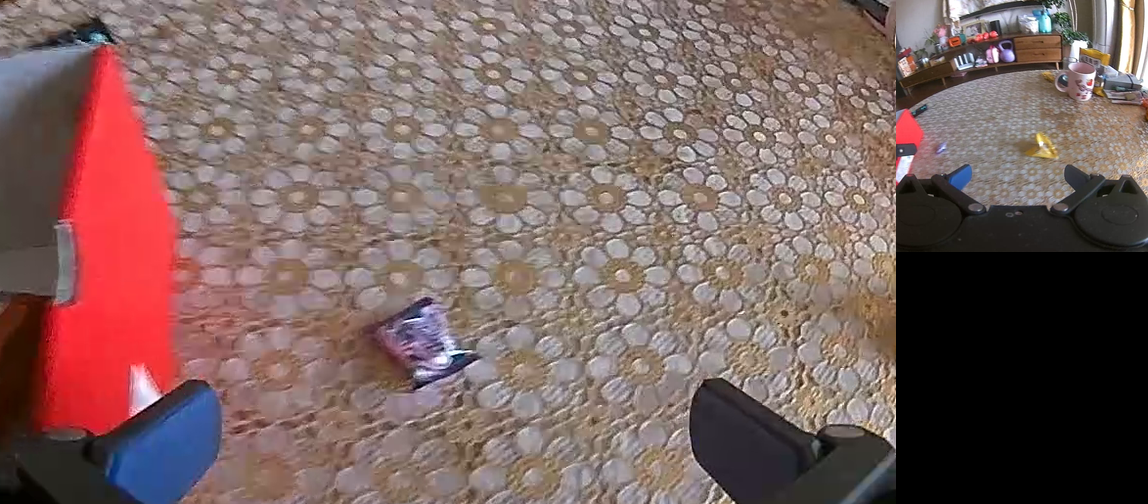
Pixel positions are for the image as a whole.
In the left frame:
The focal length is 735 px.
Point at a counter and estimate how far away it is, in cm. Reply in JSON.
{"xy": [563, 109], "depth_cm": 38.9}
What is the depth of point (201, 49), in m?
0.411
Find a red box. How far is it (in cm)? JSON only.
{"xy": [102, 245], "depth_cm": 21.2}
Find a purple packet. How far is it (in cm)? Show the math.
Pixel: (422, 342)
Opposite edges: (399, 364), (448, 325)
Apparent size = √((448 − 399)² + (364 − 325)²) = 63 px
True size ≈ 2.5 cm
Distance from the camera = focal length × true size ÷ apparent size = 735 × 2.5 ÷ 63 = 29.2 cm
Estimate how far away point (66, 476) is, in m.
0.080
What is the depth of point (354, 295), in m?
0.308
